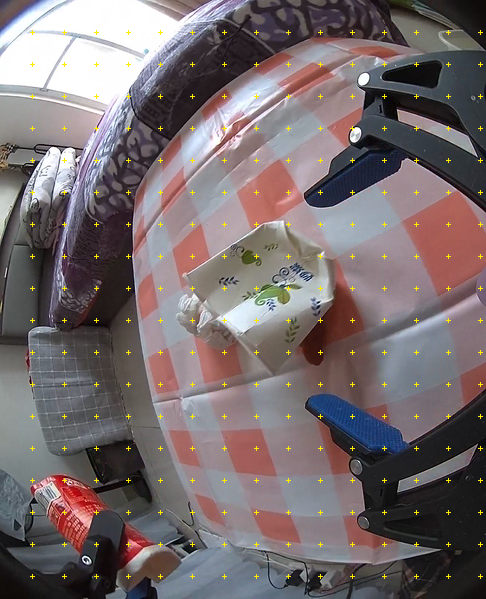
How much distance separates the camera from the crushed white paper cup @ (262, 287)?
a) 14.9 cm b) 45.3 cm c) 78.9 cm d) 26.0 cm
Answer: a)
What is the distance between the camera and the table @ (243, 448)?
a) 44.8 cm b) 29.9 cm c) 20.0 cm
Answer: c)
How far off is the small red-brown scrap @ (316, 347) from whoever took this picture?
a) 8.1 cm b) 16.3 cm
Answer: b)
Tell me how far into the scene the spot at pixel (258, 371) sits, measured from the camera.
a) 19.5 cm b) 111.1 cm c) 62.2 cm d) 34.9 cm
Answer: a)
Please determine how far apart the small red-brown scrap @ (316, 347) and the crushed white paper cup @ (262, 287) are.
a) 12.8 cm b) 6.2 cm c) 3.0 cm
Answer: b)
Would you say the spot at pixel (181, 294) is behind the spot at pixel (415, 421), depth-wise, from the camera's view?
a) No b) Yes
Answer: b)
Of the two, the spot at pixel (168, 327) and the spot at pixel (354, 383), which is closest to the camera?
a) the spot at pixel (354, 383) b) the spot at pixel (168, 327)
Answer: a)
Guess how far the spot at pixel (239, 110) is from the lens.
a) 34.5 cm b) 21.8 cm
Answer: b)
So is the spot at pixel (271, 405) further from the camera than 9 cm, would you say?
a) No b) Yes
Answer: b)
